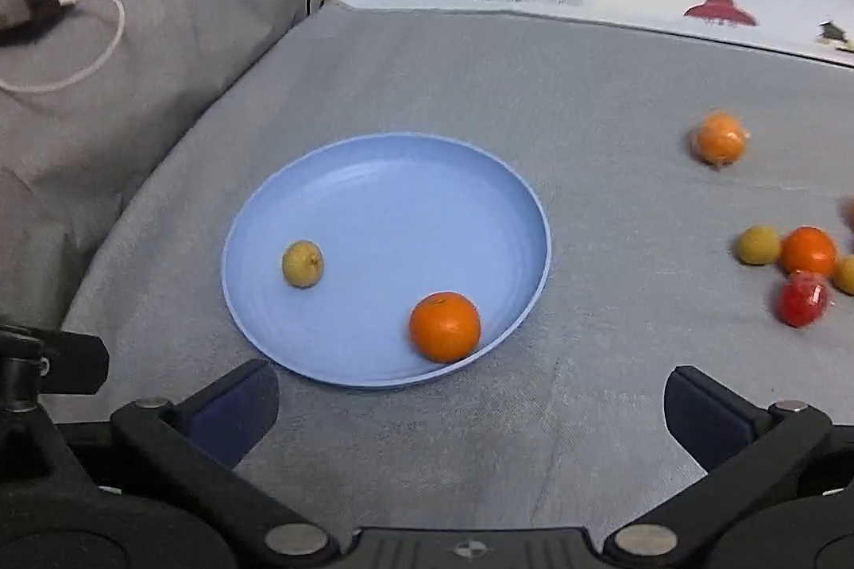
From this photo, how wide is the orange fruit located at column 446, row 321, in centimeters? The orange fruit located at column 446, row 321: about 3.8 cm.
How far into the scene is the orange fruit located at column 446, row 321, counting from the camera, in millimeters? 304 mm, roughly.
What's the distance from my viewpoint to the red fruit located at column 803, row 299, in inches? 12.4 in.
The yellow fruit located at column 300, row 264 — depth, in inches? Roughly 13.4 in.
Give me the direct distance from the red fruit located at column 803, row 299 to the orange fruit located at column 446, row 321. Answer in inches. Somewhere around 8.3 in.
